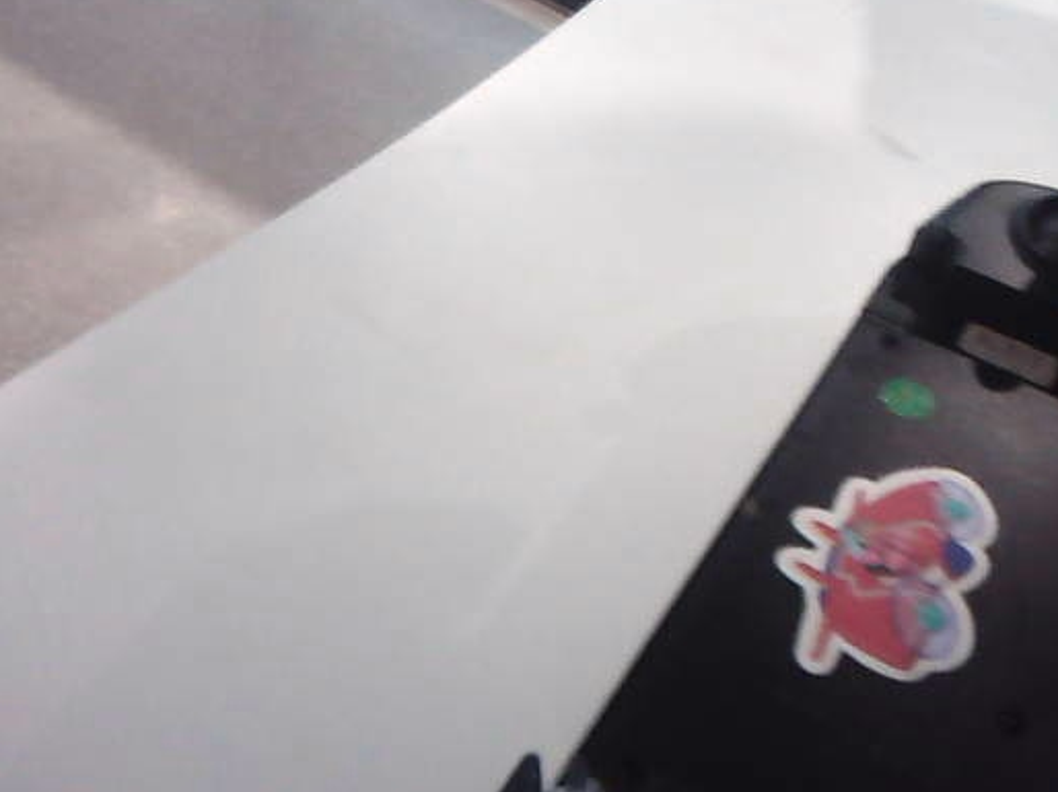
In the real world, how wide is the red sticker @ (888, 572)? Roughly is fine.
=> 4 cm
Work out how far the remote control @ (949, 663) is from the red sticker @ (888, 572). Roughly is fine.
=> 2 cm
